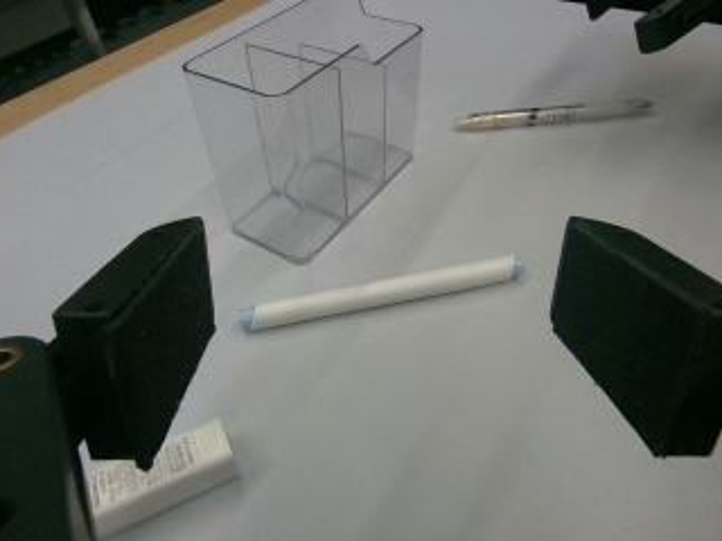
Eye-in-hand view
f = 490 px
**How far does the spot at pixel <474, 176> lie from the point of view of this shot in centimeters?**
~32.3 centimeters

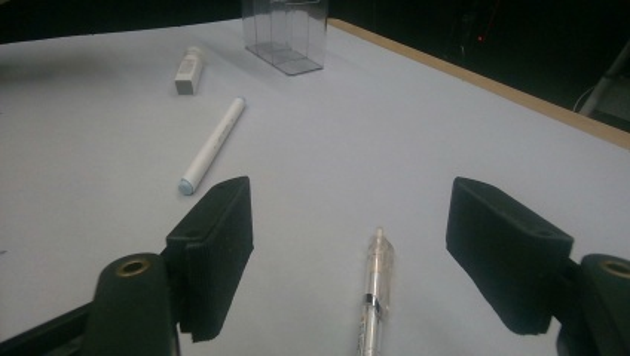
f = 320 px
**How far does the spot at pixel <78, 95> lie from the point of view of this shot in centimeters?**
~34.3 centimeters

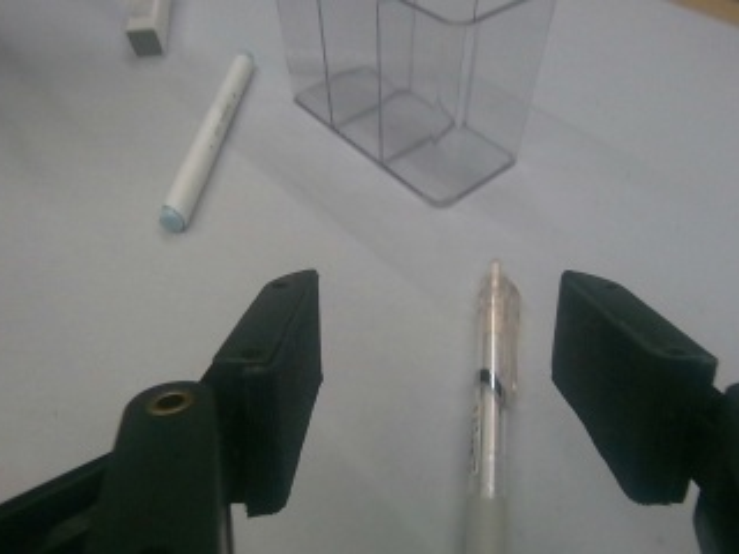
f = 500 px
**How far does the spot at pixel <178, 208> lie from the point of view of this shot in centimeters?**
~22.4 centimeters

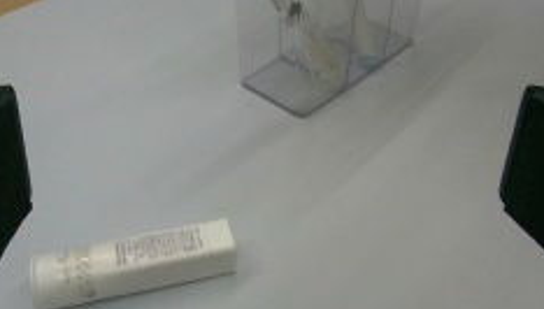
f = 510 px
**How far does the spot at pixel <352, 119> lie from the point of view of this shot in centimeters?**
~31.7 centimeters

